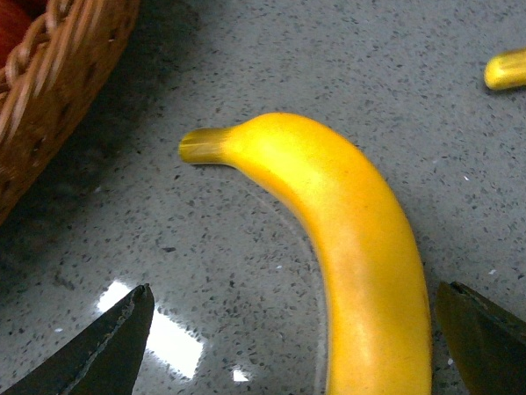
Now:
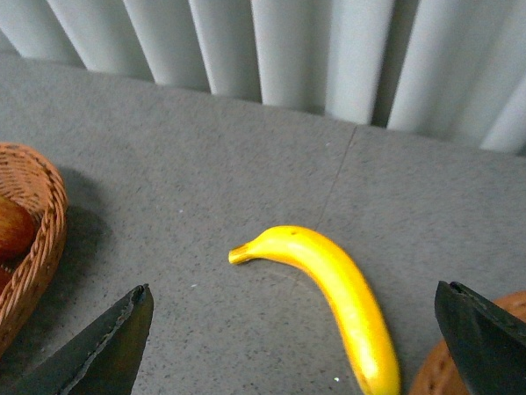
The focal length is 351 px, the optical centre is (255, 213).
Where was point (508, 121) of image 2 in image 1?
out of view
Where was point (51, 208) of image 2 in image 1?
out of view
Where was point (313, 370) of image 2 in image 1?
out of view
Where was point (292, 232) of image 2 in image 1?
out of view
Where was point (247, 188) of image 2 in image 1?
out of view
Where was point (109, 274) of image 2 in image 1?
[226, 71]
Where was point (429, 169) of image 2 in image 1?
out of view
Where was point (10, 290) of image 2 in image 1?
[47, 36]
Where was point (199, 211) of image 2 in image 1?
out of view
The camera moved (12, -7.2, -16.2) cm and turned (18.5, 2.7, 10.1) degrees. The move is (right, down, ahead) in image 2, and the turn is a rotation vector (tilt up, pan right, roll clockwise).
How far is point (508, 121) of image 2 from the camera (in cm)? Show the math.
In image 1: out of view, so can't triangulate
Depth ≈ 37.0 cm
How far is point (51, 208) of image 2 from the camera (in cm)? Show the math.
In image 1: out of view, so can't triangulate
Depth ≈ 33.7 cm
